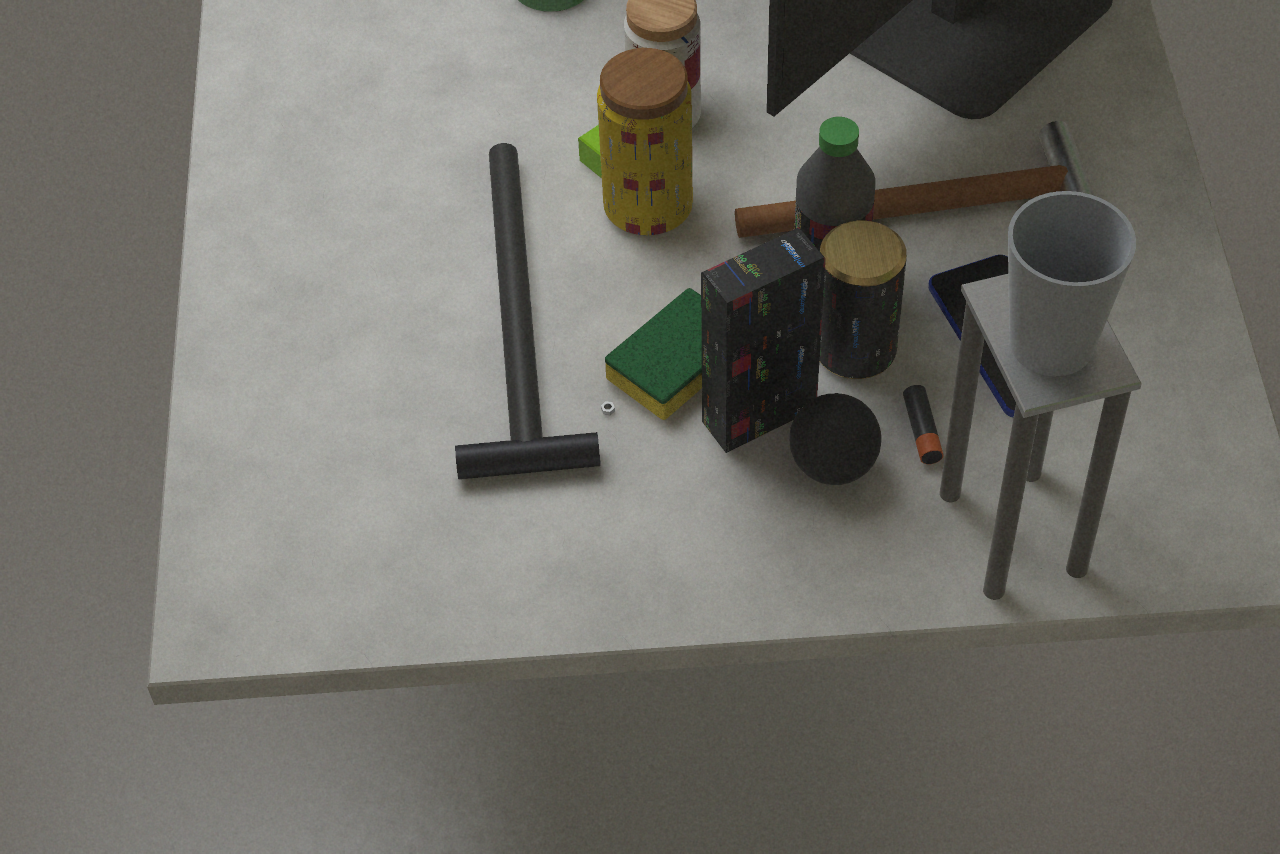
1. Distance of the sponge at (x=662, y=357) from the lens?
a) 13.7 m b) 1.7 m c) 3.5 m d) 6.9 m
b)
2. Can you tell me which is farther away, point (x=1225, y=141) or point (x=911, y=405)?
a) point (x=1225, y=141) b) point (x=911, y=405)
a)
3. So how far is the hammer at (x=519, y=351) from the sponge at (x=662, y=357), in m? Roughly is fine.
0.1 m
4. For this image, determine the depth of the hammer at (x=519, y=351).
a) 0.8 m b) 1.8 m
b)
5. How much farther into the scene does point (x=645, y=164) lie than point (x=1003, y=305)?
a) 0.3 m b) 0.6 m c) 1.1 m
a)
6. Checking: how far is the jar at (x=645, y=141) from my camera right now?
a) 1.8 m b) 0.8 m
a)
